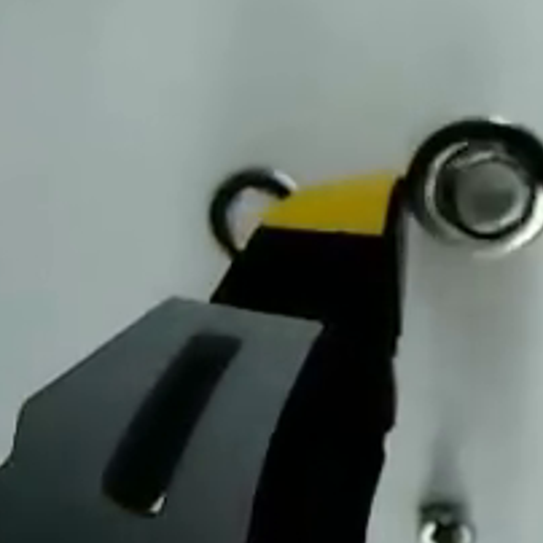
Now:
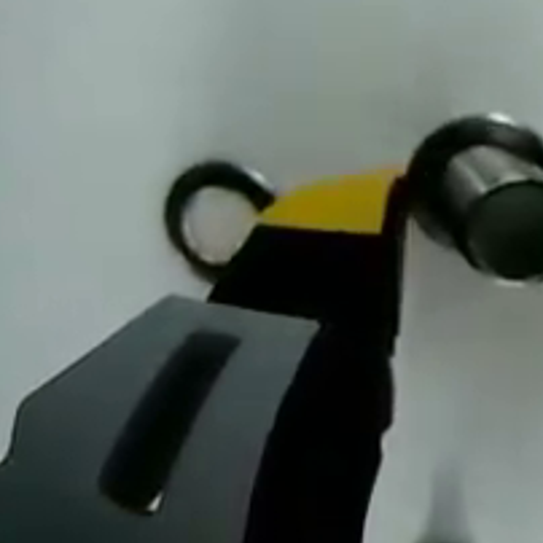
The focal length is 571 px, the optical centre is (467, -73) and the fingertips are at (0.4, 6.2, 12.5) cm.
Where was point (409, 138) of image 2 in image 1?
[412, 140]
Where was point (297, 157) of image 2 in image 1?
[319, 165]
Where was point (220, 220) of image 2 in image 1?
[255, 215]
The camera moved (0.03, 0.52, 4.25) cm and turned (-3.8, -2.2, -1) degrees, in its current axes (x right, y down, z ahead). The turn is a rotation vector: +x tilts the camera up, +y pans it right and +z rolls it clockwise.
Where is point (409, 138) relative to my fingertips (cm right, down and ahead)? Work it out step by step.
Match in image 1: (412, 140)
Lens distortion: too large to triangulate
Depth by eye ≈ 13.8 cm
Right of the camera ≈ -1.5 cm
Down from the camera ≈ 5.4 cm
From the fingertips = (right, down, depth) − fingertips = (-1.5, 5.4, 13.8) − (0.4, 6.2, 12.5) = (-1.9, -0.8, 1.3) cm
Between the fingers? maybe
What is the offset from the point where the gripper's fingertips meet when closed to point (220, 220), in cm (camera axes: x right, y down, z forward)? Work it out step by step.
Match in image 1: (255, 215)
Lens distortion: large, but it has little effect on this depth
With the camera's turn undone = (255, 215) rotated by (3.8, 2.2, 1) degrees = (281, 162)
Shift in x = 281 − 220 = 61 px
Pixels from centre = 281 − 467 = -186 px
Depth = (focal length × move right − pixels from centre × move ahead) / shift = (571 × 0.03 − (-186) × 4.25) / 61 = (17.13 − (-790.5)) / 61 = 807.63 / 61 = 13.2 cm
Right of the camera ≈ -6.8 cm
Down from the camera ≈ 8.1 cm
From the fingertips = (right, down, depth) − fingertips = (-6.8, 8.1, 13.2) − (0.4, 6.2, 12.5) = (-7.2, 1.9, 0.7) cm
Between the fingers? no
